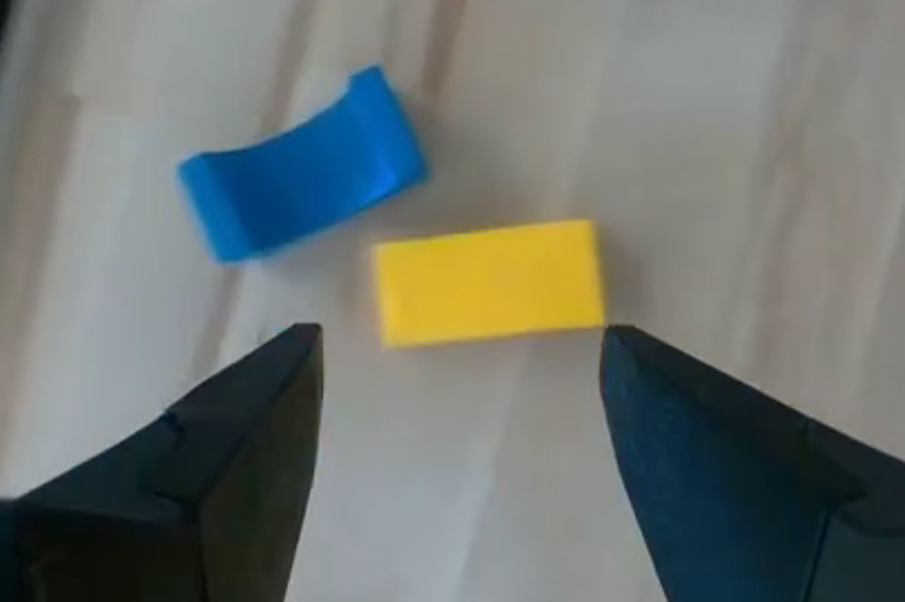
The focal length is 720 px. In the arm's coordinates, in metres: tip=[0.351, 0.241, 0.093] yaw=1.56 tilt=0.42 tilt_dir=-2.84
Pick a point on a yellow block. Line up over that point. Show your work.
Yellow block: pixel (504, 282)
Going straight down, the gripper lands at: (492, 322)
Gap right in the image: about 0.004 m
Gap up in the image: about 0.011 m
Image right, in the arm's axes = (cos(yaw), sin(yaw)) = (cos(1.56), sin(1.56)) = (0.011, 1.000)
Image up, in the arm's axes = (-sin(yaw), cos(yaw)) = (-1.000, 0.011)
Move = gap right * image right + gap up * image up = 0.004 * (0.011, 1.000) + 0.011 * (-1.000, 0.011) = (-0.011, 0.004) m
Target = tip + move = (0.351, 0.241) + (-0.011, 0.004) = (0.340, 0.245) m
Distance to move = sqrt((-0.011)^2 + 0.004^2) = 0.012 m
Lined up already (within 0.02 m)? 0.012 < 0.02, so yes
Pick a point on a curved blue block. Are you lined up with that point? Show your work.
Curved blue block: pixel (277, 188)
Going straight down, the gripper lands at: (492, 322)
Gap right in the image: about -0.061 m
Gap up in the image: about 0.038 m
Image right, in the arm's axes = (cos(yaw), sin(yaw)) = (cos(1.56), sin(1.56)) = (0.011, 1.000)
Image up, in the arm's axes = (-sin(yaw), cos(yaw)) = (-1.000, 0.011)
Move = gap right * image right + gap up * image up = -0.061 * (0.011, 1.000) + 0.038 * (-1.000, 0.011) = (-0.039, -0.061) m
Target = tip + move = (0.351, 0.241) + (-0.039, -0.061) = (0.312, 0.180) m
Distance to move = sqrt((-0.039)^2 + (-0.061)^2) = 0.072 m
Lined up (within 0.02 m)? 0.072 >= 0.02, so no
